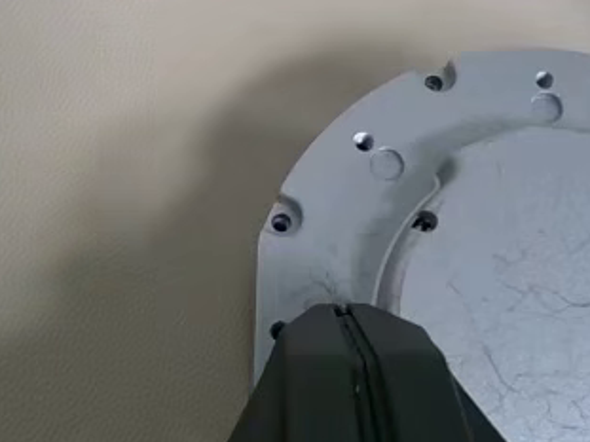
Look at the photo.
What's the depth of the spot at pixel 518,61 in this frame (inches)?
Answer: Looks like 4.8 inches.
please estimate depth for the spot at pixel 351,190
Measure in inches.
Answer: 4.4 inches.
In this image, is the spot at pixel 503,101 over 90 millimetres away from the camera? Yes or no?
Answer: yes
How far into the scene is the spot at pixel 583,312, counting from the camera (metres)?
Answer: It's 0.106 metres away.
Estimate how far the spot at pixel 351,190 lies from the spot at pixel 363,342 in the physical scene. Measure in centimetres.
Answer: About 3.5 centimetres, straight-line.
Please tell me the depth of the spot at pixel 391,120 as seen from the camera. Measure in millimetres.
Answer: Roughly 117 millimetres from the viewpoint.
